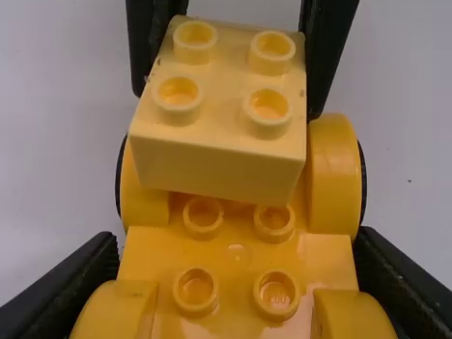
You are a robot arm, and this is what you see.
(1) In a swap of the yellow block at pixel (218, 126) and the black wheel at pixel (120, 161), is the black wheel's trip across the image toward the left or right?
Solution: right
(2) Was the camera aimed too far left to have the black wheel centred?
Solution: no
